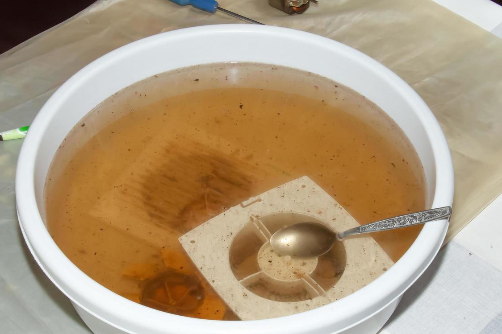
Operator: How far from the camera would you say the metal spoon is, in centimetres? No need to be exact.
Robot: 73
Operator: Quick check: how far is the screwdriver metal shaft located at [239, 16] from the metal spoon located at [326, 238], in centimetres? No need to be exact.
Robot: 37
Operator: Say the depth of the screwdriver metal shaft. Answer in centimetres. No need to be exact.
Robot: 101
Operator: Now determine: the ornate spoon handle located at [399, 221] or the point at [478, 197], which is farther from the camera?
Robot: point at [478, 197]
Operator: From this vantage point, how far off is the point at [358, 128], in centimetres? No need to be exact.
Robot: 80
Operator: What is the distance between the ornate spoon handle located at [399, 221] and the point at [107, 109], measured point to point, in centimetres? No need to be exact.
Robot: 28
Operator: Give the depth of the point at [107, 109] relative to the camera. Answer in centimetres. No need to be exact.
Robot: 81
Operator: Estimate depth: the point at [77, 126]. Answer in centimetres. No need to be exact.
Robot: 79
